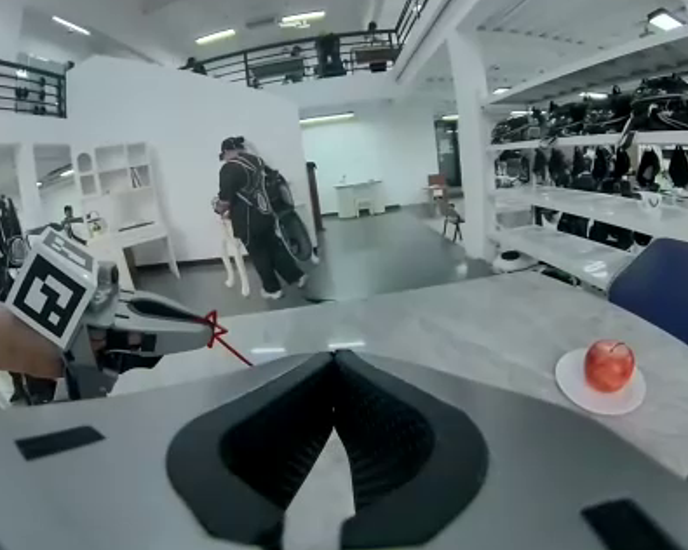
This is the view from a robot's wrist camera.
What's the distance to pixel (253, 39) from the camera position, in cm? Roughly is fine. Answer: 525
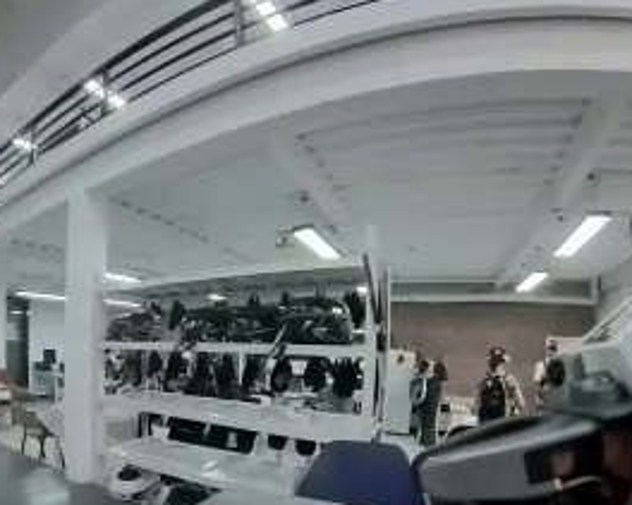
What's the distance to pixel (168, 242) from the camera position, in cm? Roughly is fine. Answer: 446
